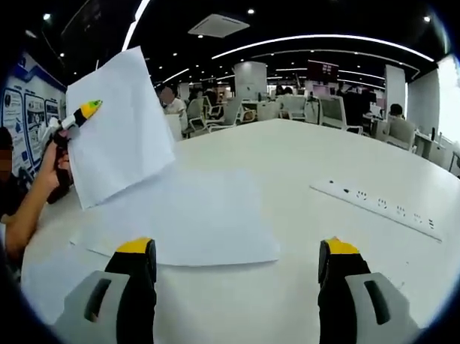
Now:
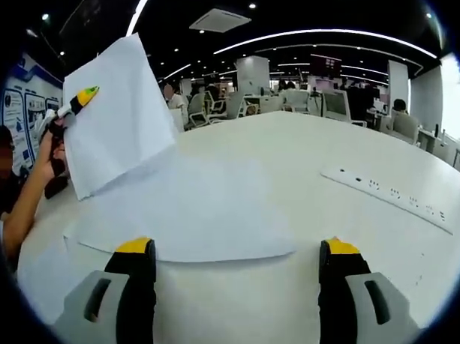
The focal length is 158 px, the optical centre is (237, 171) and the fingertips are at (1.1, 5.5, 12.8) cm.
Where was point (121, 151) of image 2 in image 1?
[125, 165]
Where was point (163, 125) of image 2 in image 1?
[164, 140]
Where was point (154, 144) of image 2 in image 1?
[155, 158]
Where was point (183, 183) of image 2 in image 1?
[183, 194]
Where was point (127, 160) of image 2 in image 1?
[130, 172]
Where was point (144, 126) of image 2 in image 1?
[146, 140]
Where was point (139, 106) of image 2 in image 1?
[141, 120]
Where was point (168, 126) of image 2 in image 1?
[168, 140]
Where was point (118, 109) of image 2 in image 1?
[122, 124]
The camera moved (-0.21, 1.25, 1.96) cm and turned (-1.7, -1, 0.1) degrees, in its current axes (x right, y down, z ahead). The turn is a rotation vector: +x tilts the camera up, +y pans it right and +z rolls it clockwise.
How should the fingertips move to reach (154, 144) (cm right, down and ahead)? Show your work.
Same point in image 1: (155, 158)
Lens distortion: large, but it has little effect on this depth
Corrected for the turn = (155, 158) rotated by (1.7, 1, -0.1) degrees = (158, 154)
Disparity in y = 154 - 144 = 10 px
Pixels from centre = 154 - 171 = -17 px
Depth = (focal length * move down - pixels from centre * move ahead) / disparity = (158 * 1.25 - (-17) * 1.96) / 10 = (197.5 - (-33.32)) / 10 = 230.82 / 10 = 23.1 cm
Right of the camera ~ -13.6 cm
Down from the camera ~ -4.5 cm
Offset = (right, down, depth) - fingertips = (-13.6, -4.5, 23.1) - (1.1, 5.5, 12.8) = (-14.7, -10.0, 10.3) cm
Between the fingers? no
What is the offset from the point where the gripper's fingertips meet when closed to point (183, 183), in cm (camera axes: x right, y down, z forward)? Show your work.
Same point in image 1: (183, 194)
Lens distortion: small
Corrected for the turn = (183, 194) rotated by (1.7, 1, -0.1) degrees = (186, 189)
Disparity in y = 189 - 183 = 6 px, too small to triangulate
Depth ~ 21.7 cm
Right of the camera ~ -7.7 cm
Down from the camera ~ 1.7 cm
Offset = (right, down, depth) - fingertips = (-7.7, 1.7, 21.7) - (1.1, 5.5, 12.8) = (-8.8, -3.8, 8.9) cm
Between the fingers? no
